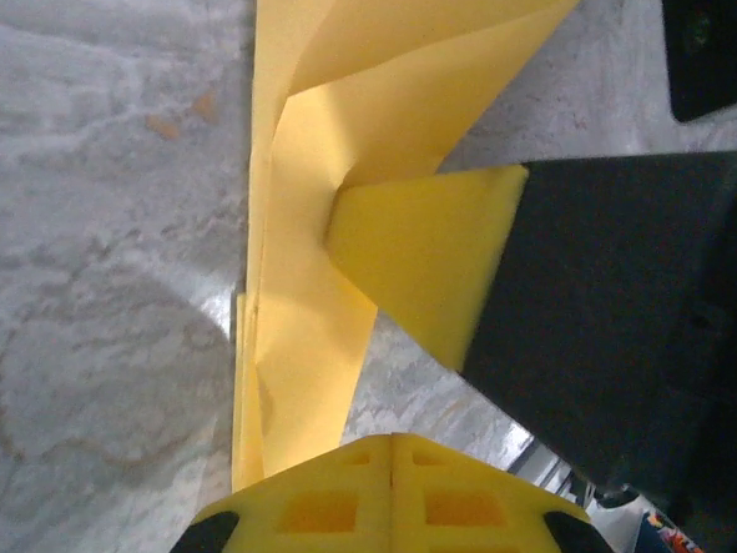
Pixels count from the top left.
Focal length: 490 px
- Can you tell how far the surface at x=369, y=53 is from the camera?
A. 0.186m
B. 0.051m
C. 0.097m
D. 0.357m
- C
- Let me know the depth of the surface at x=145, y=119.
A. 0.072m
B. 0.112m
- A
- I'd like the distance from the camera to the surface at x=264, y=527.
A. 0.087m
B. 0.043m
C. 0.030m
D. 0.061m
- D
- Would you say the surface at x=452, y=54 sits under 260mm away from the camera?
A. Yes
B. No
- A
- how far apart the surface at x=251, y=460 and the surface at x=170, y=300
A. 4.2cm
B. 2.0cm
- A
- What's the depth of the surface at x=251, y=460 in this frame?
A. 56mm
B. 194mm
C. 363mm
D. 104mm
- D
